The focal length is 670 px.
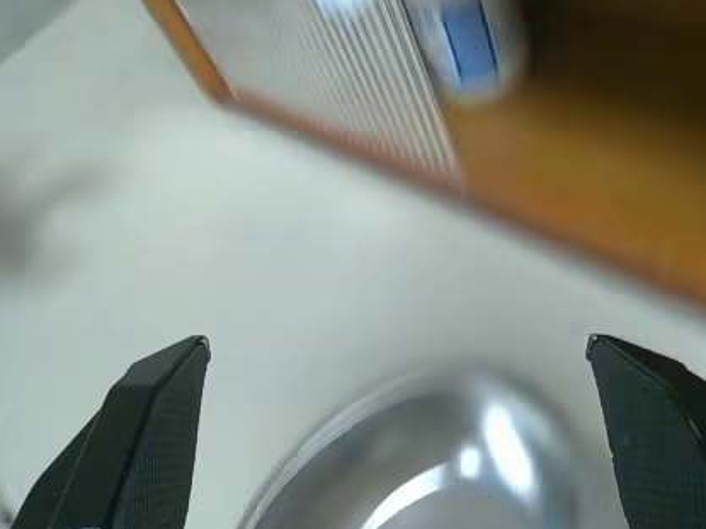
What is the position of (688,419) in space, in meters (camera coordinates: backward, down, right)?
(-0.080, 0.019, 0.041)

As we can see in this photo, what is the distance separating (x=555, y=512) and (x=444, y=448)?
51mm

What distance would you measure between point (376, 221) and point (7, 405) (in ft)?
0.81

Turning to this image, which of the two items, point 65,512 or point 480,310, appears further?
point 480,310

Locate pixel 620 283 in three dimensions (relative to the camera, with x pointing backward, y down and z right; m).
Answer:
(-0.282, 0.008, 0.112)

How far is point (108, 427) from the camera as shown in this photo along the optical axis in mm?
79

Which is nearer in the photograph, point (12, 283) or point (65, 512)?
point (65, 512)

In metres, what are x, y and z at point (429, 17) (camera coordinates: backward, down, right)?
(-0.303, -0.107, 0.033)

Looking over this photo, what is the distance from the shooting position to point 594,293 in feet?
0.93

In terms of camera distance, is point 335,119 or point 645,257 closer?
point 645,257

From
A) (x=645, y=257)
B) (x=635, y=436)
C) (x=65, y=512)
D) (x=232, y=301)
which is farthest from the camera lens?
(x=232, y=301)

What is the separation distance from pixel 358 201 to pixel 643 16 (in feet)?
0.56

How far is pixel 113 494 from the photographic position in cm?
7.0

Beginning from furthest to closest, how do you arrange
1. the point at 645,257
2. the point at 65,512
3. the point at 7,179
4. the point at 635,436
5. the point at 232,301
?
the point at 7,179 → the point at 232,301 → the point at 645,257 → the point at 635,436 → the point at 65,512

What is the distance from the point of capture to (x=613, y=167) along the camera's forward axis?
0.963 feet

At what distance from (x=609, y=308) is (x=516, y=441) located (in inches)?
2.71

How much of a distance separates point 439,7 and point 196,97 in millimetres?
261

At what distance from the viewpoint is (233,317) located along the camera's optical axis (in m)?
0.37

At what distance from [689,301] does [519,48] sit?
155 millimetres

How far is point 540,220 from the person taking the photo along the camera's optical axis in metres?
0.31

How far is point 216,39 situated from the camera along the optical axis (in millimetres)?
410

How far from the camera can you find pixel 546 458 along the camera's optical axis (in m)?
0.25

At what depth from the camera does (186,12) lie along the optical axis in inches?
16.12
